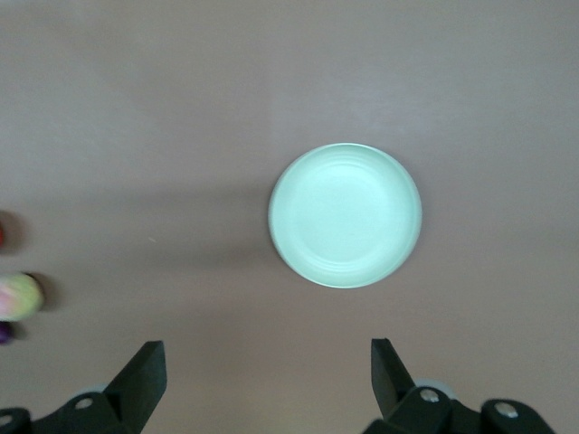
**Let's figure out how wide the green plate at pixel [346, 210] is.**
23.0 centimetres or so.

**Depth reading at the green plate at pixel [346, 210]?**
That's 54.4 centimetres.

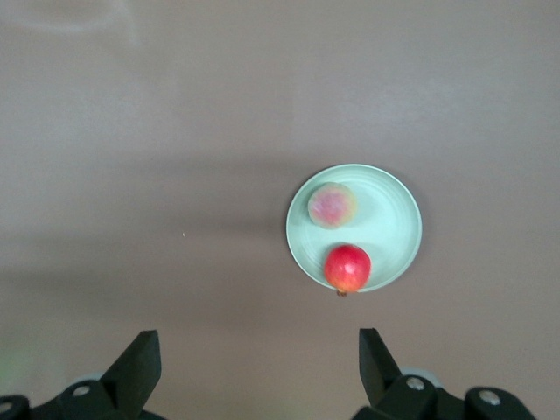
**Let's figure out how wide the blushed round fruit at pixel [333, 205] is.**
7.6 centimetres or so.

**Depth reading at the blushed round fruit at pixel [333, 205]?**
That's 52.7 centimetres.

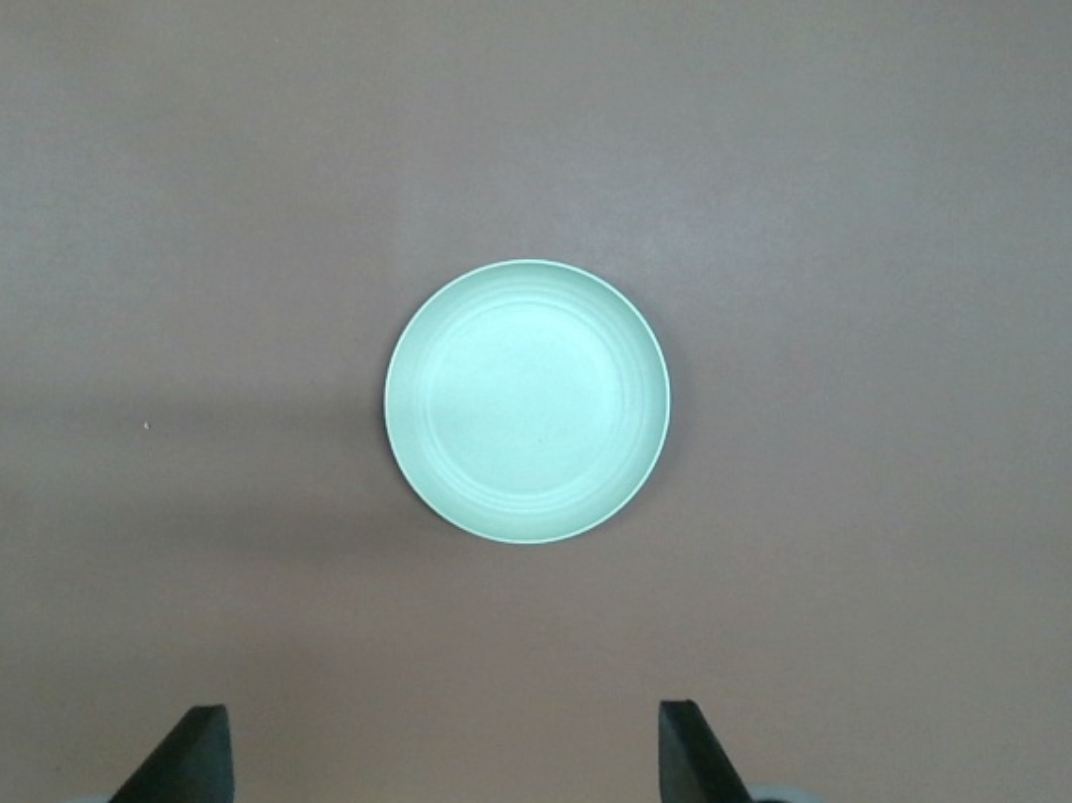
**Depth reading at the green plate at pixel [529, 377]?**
That's 58.4 centimetres.

